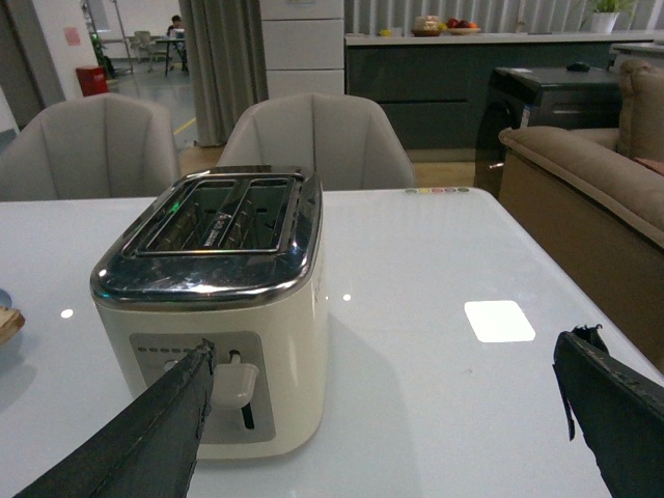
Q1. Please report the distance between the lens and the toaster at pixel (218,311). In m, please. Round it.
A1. ~0.25 m

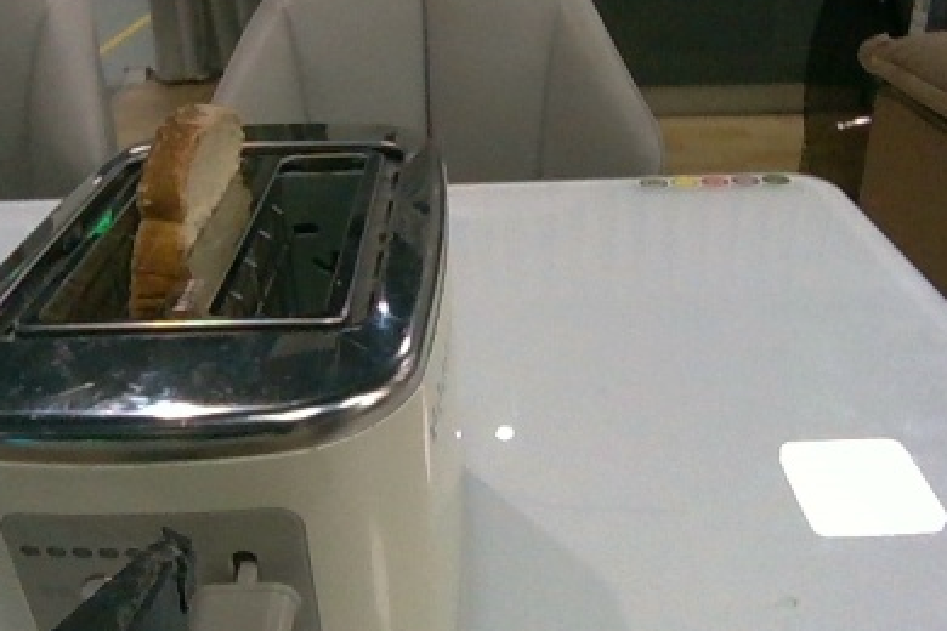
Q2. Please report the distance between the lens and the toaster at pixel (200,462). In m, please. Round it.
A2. ~0.25 m

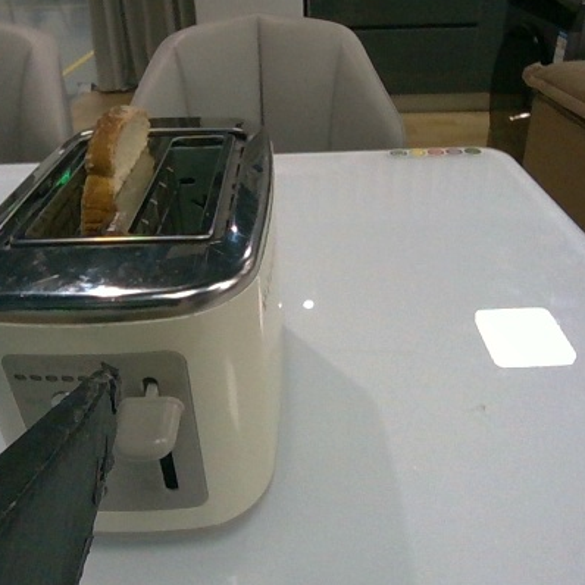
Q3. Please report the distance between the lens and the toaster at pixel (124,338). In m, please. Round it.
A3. ~0.25 m

